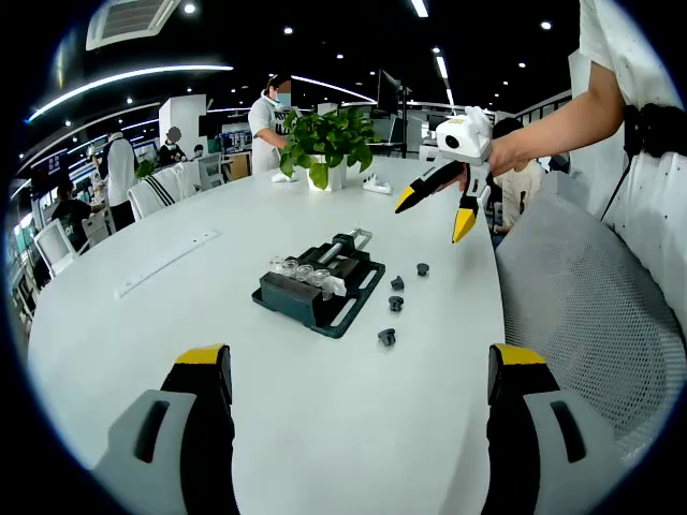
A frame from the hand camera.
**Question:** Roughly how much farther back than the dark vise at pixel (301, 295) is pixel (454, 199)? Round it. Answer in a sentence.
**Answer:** From the camera, pixel (454, 199) is more distant than the dark vise at pixel (301, 295) by 48 cm.

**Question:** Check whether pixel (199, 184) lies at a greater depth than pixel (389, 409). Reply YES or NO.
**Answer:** YES

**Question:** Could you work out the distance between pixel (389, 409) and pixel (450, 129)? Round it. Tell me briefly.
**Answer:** Between pixel (389, 409) and pixel (450, 129), the distance is 34 cm.

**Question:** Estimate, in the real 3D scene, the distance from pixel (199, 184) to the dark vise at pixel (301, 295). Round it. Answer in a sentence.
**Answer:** The distance from pixel (199, 184) to the dark vise at pixel (301, 295) is 109 cm.

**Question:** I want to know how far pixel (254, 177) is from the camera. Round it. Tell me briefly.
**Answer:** From the lens, pixel (254, 177) is about 109 cm away.

